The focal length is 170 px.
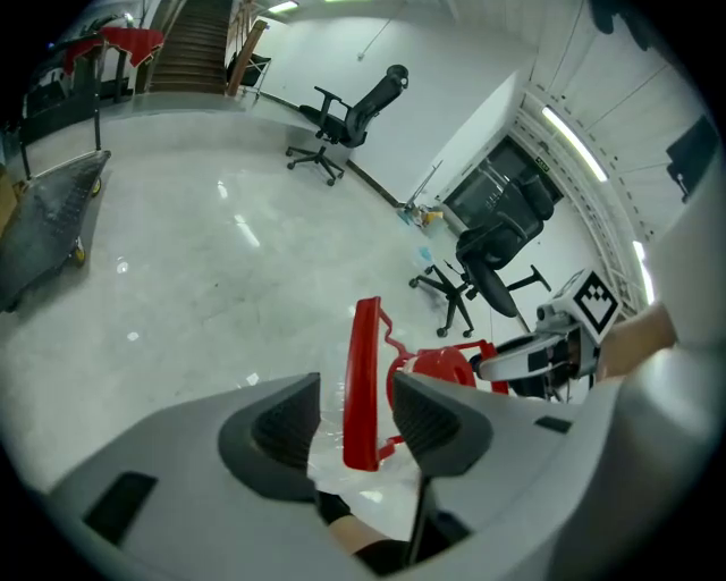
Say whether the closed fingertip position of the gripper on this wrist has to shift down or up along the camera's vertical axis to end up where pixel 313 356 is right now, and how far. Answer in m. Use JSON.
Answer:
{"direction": "down", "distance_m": 0.178}

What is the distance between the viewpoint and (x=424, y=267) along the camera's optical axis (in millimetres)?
1464

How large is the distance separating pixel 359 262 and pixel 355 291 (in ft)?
0.72

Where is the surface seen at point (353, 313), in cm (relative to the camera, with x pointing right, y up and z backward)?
(-3.0, -10.6, -75.2)

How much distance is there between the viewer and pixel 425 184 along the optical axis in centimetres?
181.4

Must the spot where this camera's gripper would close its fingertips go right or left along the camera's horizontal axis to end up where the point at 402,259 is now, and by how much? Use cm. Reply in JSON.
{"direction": "right", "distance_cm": 32.3}

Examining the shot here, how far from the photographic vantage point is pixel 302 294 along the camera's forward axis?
2.203ft

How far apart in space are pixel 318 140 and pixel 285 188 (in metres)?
1.09

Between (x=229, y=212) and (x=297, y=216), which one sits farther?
(x=297, y=216)

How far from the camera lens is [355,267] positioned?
0.94 meters

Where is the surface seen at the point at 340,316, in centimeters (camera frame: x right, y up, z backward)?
(-8.1, -11.0, -71.2)

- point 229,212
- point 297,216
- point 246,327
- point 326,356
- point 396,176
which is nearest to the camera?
point 246,327

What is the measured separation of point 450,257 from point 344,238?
1764 millimetres

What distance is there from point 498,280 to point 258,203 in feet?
5.29

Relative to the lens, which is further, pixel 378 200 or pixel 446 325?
pixel 378 200

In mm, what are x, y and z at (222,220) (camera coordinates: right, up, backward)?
(-643, 326, -644)

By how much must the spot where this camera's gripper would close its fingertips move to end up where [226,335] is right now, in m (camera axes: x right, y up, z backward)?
(-0.421, -0.087, -0.332)

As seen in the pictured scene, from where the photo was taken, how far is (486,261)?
104.4 centimetres

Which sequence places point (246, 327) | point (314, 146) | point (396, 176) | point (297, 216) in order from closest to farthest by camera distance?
1. point (246, 327)
2. point (297, 216)
3. point (314, 146)
4. point (396, 176)

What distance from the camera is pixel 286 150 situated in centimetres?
140.3

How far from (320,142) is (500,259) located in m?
2.14

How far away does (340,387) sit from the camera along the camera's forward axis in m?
0.54

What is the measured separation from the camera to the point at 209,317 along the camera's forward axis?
436mm

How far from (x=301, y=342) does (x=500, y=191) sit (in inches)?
189.20

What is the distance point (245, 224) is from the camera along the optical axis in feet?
2.31

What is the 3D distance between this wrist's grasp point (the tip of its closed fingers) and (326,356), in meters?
0.52

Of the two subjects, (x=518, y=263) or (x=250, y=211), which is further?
(x=518, y=263)
